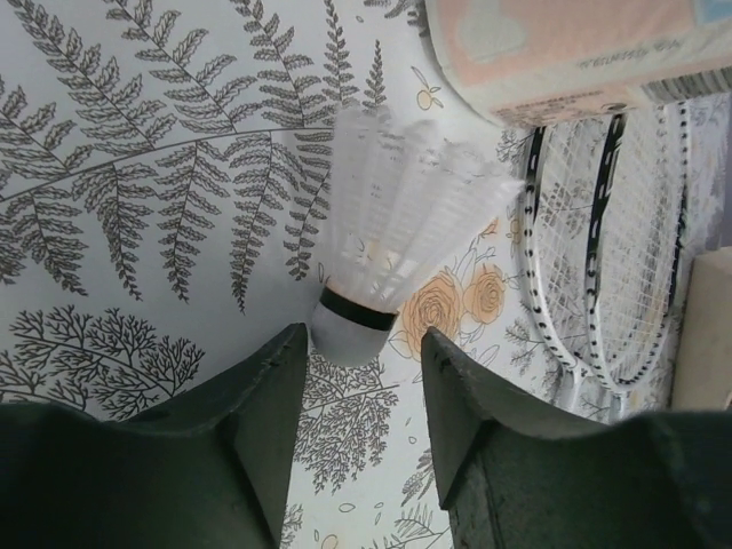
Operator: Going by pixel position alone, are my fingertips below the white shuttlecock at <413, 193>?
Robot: yes
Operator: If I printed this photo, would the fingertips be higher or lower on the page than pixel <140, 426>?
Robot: higher
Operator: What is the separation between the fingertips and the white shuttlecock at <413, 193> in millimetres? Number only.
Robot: 51
